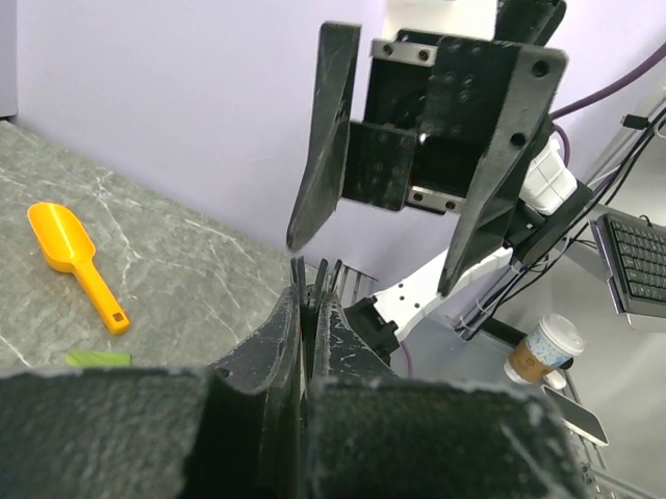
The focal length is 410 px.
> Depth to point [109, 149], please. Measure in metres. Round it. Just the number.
0.81
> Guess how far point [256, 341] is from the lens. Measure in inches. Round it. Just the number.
4
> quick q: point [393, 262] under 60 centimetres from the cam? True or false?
false
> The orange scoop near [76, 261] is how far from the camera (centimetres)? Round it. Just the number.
54
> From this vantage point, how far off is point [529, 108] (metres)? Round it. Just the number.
0.18
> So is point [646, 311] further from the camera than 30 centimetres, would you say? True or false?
true
